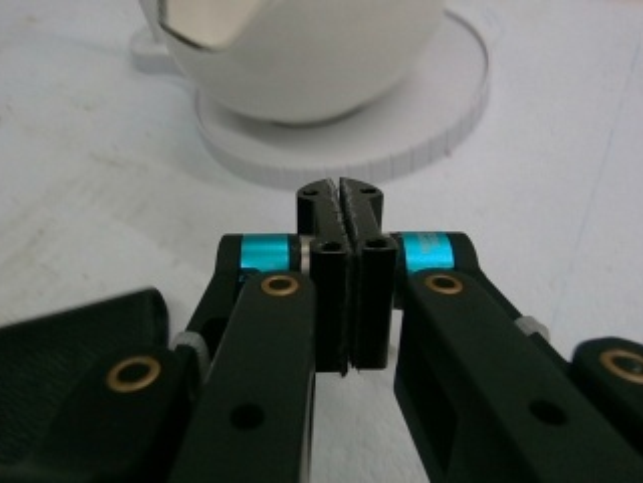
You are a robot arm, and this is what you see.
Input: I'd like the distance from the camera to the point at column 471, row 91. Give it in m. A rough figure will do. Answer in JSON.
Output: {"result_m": 0.22}
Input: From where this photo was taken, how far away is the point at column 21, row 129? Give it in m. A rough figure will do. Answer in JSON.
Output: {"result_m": 0.29}
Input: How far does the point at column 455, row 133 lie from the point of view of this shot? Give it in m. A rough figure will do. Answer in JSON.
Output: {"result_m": 0.21}
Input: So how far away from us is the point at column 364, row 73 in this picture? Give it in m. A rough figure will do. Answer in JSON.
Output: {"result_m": 0.18}
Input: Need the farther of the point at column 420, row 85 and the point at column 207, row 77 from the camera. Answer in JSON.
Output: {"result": "point at column 420, row 85"}
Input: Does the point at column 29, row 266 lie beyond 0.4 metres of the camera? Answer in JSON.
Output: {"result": false}
